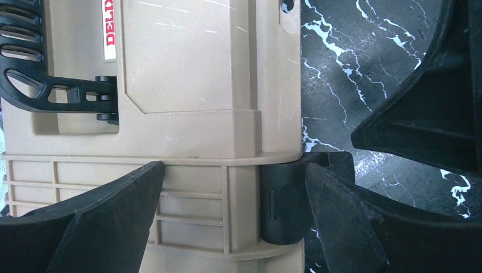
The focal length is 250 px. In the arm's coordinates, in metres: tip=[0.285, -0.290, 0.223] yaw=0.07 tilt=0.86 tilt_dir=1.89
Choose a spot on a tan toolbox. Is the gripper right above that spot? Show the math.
Tan toolbox: pixel (204, 65)
Spot straight below the gripper: (232, 168)
Gap right in the image ~ -0.017 m
Gap up in the image ~ 0.062 m
Image right, in the arm's axes = (cos(yaw), sin(yaw)) = (cos(0.07), sin(0.07)) = (0.998, 0.070)
Image up, in the arm's axes = (-sin(yaw), cos(yaw)) = (-0.070, 0.998)
Move = gap right * image right + gap up * image up = -0.017 * (0.998, 0.070) + 0.062 * (-0.070, 0.998) = (-0.021, 0.061) m
Target = tip + move = (0.285, -0.290) + (-0.021, 0.061) = (0.264, -0.229) m
Length of the move = sqrt((-0.021)**2 + 0.061**2) = 0.065 m
Lined up (within 0.02 m)? 0.065 >= 0.02, so no
